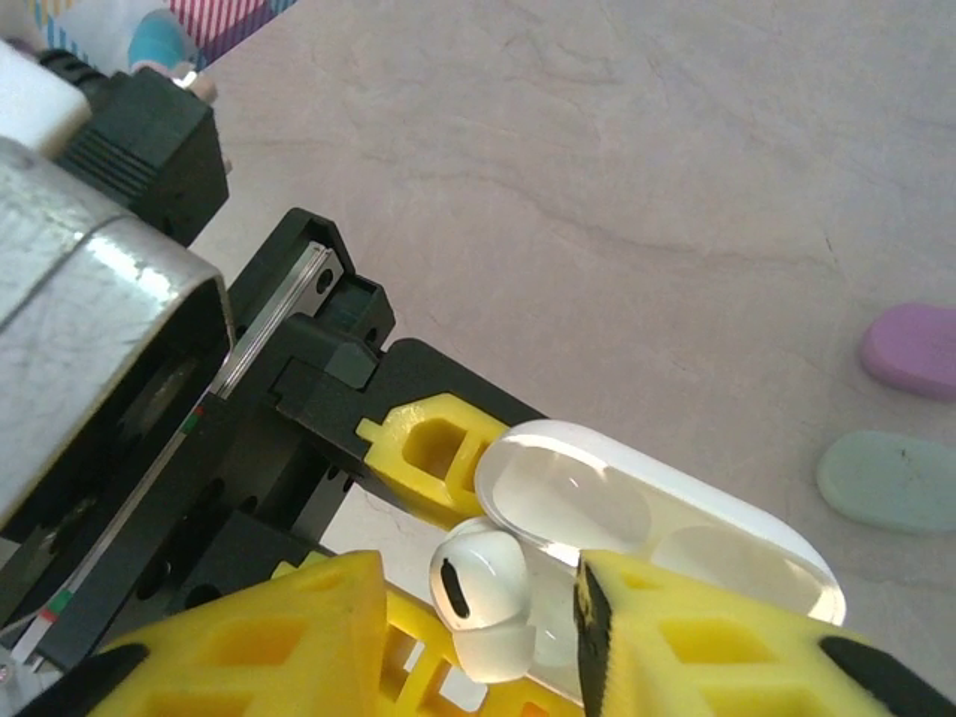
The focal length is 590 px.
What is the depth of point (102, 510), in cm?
9.8
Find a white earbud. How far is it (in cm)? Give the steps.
Position in the image: (480, 581)
Opposite edges: (467, 521), (499, 681)
Size in the image = sqrt((499 - 467)**2 + (681 - 521)**2) = 163 px
Real size ~ 2.5 cm
Distance from the camera = focal length * real size / size in the image = 590 * 2.5 / 163 = 9.0 cm
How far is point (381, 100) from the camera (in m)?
0.48
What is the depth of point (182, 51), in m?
0.56
